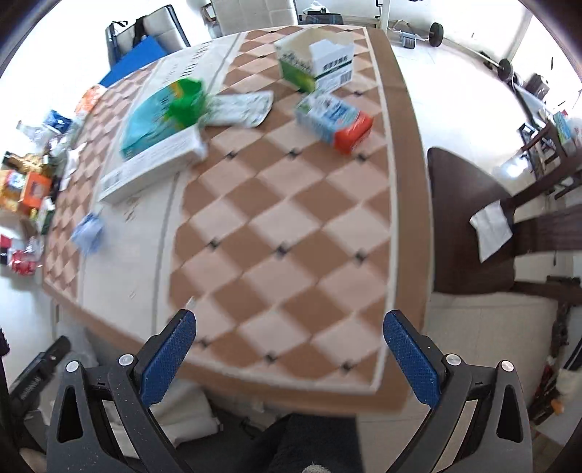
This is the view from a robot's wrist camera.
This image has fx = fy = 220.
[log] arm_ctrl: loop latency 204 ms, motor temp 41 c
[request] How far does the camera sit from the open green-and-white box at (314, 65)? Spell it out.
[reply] Twenty-two centimetres
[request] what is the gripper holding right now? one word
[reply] nothing
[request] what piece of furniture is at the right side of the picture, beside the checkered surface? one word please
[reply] chair
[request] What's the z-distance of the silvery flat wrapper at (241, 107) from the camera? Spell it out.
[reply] Thirty centimetres
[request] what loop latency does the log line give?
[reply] 204 ms
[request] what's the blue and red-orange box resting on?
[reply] it's on the table with the brown and white checkered pattern.
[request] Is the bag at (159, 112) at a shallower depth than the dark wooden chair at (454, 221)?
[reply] Yes
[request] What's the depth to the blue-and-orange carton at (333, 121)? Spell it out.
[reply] Twenty-four centimetres
